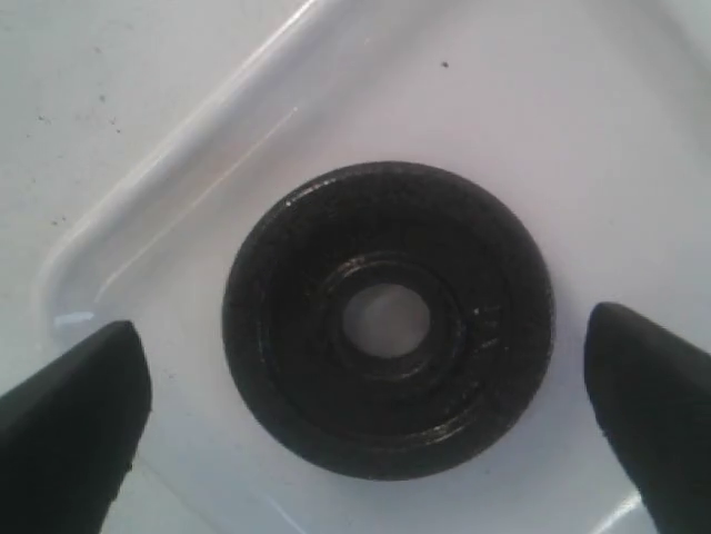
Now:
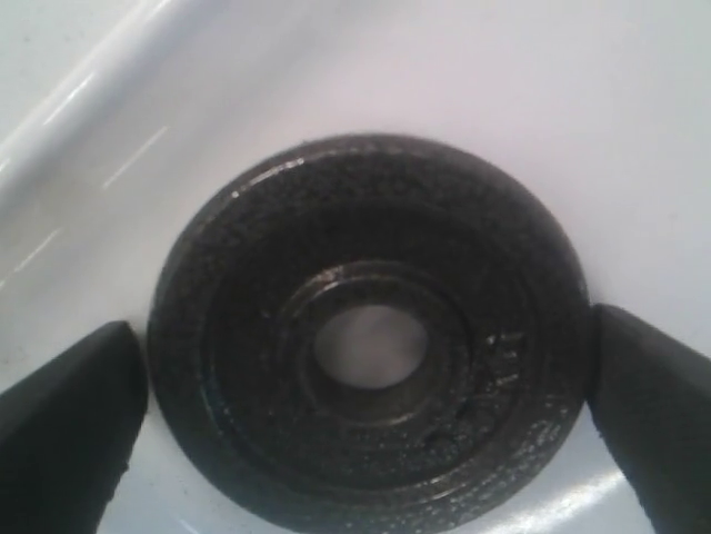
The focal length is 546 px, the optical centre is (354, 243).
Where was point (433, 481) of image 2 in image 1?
[436, 428]
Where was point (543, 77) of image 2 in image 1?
[506, 120]
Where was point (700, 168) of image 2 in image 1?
[629, 183]
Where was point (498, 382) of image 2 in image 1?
[483, 345]
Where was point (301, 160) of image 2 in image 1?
[334, 179]
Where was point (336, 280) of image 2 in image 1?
[359, 265]
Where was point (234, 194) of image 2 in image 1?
[288, 203]
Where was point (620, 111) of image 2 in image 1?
[564, 143]
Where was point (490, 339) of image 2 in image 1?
[476, 311]
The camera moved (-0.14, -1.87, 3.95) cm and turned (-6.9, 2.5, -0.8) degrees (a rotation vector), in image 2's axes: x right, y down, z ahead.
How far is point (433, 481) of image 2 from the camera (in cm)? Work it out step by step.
Match in image 1: (436, 428)
Lens distortion: small
Corrected for the turn = (436, 428) rotated by (6.9, -2.5, 0.8) degrees = (407, 357)
Parallax in y = 357 − 481 = -124 px
Pixels from centre = 357 − 243 = 114 px
Depth = (focal length × move down − pixels from centre × move ahead) ÷ parallax = (546 × (-1.87) − 114 × 3.95) ÷ (-124) = (-1021.02 − 450.3) ÷ (-124) = -1471.32 ÷ (-124) = 11.9 cm
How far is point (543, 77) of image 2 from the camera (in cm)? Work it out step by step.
Match in image 1: (506, 120)
Lens distortion: small
Corrected for the turn = (506, 120) rotated by (6.9, -2.5, 0.8) degrees = (488, 53)
Parallax in x = 488 − 543 = -55 px
Pixels from centre = 488 − 354 = 134 px
Depth = (focal length × move right − pixels from centre × move ahead) ÷ parallax = (546 × (-0.14) − 134 × 3.95) ÷ (-55) = (-76.44 − 529.3) ÷ (-55) = -605.74 ÷ (-55) = 11.0 cm
